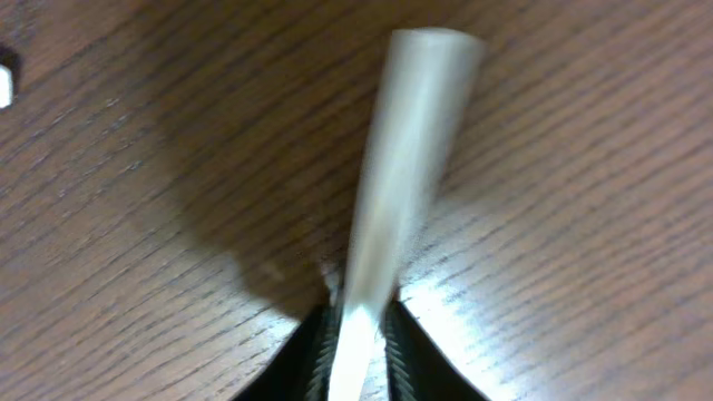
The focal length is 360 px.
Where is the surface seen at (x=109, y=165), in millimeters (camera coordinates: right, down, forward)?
(-53, -7, 79)

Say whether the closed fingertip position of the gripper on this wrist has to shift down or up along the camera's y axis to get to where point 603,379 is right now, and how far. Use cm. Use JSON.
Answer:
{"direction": "down", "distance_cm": 2.0}

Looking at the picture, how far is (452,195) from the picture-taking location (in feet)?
0.277

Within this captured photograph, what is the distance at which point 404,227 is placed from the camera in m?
0.087

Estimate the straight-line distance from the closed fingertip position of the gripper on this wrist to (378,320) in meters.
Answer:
0.007

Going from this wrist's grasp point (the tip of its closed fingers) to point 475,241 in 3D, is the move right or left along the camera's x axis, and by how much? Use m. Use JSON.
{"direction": "right", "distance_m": 0.030}

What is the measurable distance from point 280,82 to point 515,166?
5.5 cm

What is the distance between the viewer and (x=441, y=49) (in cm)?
7.3

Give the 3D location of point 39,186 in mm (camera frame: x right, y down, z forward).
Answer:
(-70, -3, 80)

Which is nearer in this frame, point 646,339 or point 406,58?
point 406,58

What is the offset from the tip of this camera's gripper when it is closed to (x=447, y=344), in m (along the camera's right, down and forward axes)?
(0.026, 0.006, 0.006)

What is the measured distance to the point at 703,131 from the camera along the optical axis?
3.19 inches

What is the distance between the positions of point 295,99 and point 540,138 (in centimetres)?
5.5

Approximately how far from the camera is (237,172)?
0.264 ft

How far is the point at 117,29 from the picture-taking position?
0.069m

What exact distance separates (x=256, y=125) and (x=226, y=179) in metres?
0.014

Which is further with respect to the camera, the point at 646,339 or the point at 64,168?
the point at 646,339

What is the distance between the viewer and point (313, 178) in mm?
82

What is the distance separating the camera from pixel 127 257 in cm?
8.7

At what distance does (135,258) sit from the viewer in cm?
8.7

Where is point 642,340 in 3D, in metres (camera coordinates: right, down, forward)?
(0.083, 0.041, 0.103)

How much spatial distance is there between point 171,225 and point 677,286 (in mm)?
132

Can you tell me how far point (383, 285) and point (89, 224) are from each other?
0.072 meters

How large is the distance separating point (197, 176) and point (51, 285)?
49 millimetres
